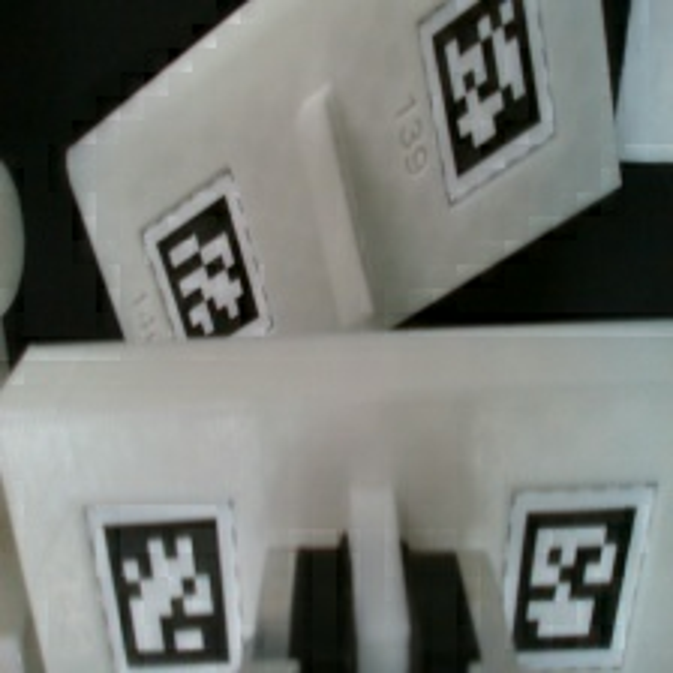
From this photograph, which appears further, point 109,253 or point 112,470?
point 109,253

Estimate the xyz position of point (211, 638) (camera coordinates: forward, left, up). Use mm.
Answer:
(80, 22, -29)

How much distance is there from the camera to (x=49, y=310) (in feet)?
0.465

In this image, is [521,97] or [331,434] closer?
[331,434]

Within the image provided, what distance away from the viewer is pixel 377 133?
11.2cm

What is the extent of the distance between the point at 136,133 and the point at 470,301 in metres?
0.092

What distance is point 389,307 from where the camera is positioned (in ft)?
0.397

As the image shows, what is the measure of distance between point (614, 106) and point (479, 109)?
0.131 ft

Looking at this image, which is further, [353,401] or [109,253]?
[109,253]

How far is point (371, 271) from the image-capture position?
4.69 inches

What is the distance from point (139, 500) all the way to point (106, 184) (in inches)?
2.55

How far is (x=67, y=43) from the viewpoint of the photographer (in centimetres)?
12.4

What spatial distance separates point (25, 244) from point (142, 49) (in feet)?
0.163

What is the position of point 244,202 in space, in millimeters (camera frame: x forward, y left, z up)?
(118, 24, 18)

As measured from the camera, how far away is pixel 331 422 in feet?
0.228

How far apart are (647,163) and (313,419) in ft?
0.348

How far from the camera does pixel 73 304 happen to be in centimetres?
14.1

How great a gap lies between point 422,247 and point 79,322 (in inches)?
4.01

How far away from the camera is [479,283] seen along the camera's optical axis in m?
0.134

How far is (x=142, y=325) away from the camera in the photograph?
5.00 inches

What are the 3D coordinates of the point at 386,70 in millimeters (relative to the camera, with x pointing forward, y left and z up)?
(109, -10, 34)
